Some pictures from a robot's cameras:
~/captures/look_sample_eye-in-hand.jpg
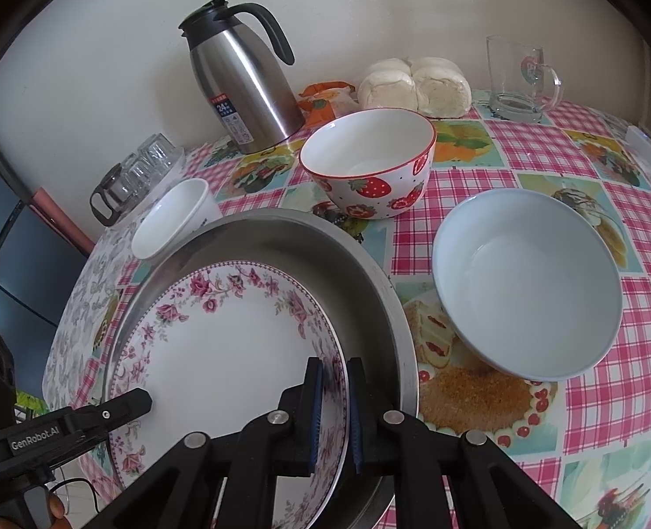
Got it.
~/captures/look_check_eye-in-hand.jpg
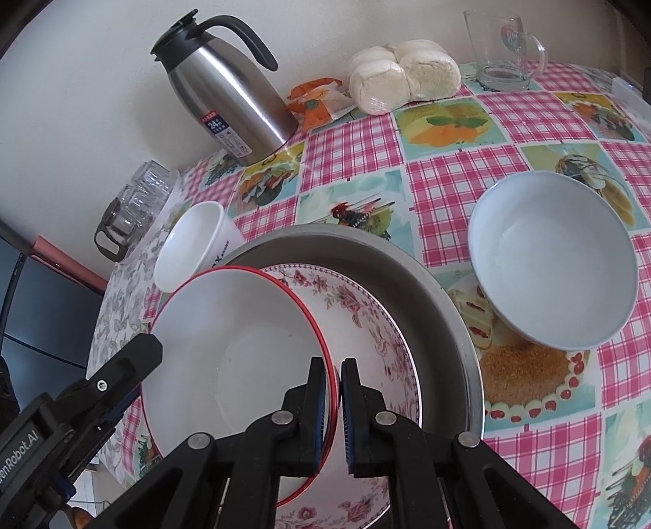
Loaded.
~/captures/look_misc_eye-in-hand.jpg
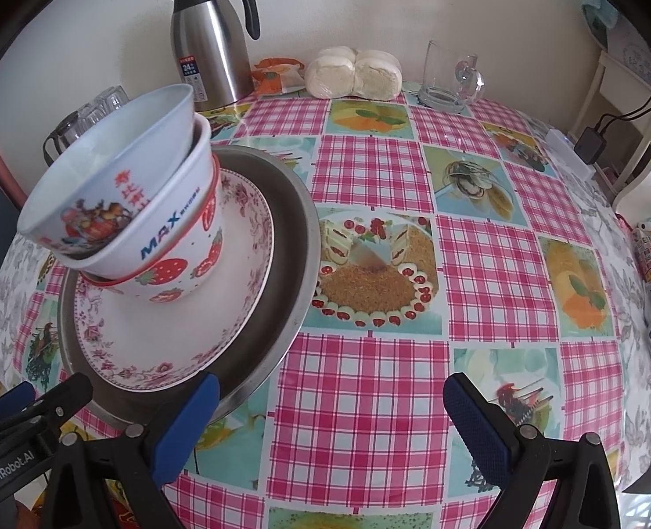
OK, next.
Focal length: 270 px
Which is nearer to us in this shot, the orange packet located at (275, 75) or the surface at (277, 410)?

surface at (277, 410)

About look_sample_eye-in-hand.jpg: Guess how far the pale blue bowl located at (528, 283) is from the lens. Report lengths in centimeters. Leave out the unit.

12.9

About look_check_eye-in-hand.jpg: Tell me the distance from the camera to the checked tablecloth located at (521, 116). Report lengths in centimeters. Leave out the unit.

21.6

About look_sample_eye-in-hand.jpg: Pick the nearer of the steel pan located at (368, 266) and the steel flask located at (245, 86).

steel pan

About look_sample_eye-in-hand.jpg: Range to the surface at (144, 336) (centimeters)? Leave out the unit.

17.0

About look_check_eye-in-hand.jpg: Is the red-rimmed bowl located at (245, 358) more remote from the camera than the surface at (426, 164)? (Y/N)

N

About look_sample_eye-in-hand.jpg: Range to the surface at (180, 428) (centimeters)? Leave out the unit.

14.0

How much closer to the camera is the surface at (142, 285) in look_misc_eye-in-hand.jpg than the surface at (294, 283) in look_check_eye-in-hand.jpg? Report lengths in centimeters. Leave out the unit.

5.5

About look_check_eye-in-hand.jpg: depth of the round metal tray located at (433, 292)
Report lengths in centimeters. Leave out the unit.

12.1

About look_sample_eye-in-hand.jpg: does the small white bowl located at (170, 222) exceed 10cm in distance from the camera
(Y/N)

Y

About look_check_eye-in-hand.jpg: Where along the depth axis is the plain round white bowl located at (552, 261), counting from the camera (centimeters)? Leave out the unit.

12.8

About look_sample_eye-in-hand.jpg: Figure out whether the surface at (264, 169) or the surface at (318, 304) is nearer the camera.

surface at (318, 304)

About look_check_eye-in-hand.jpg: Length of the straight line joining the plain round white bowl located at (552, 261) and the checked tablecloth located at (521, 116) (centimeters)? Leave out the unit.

20.9

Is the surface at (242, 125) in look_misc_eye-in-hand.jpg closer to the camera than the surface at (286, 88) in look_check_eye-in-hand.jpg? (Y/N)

Y

